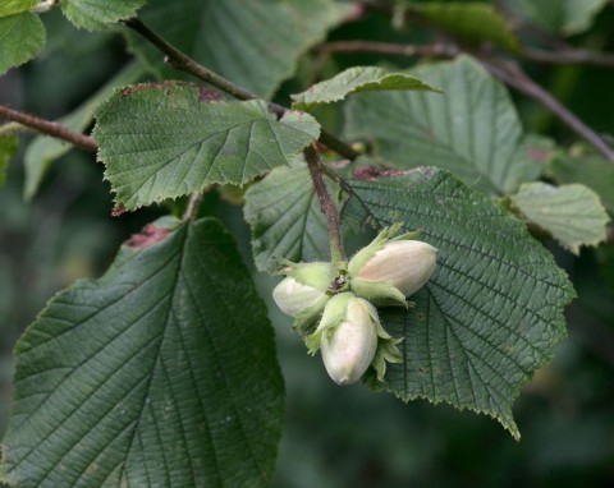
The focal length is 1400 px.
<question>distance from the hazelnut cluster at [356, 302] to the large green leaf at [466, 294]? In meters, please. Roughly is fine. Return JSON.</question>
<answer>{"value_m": 0.04}</answer>
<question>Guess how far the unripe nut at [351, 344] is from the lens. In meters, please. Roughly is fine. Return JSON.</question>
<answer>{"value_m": 0.28}</answer>
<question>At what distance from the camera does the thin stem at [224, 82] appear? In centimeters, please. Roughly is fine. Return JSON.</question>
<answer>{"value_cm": 32}</answer>
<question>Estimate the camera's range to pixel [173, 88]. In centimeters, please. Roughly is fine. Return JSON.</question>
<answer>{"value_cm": 32}</answer>
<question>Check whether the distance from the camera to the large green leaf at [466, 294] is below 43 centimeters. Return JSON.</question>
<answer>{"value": true}</answer>
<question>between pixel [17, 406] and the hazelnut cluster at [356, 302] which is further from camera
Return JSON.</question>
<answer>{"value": "pixel [17, 406]"}</answer>
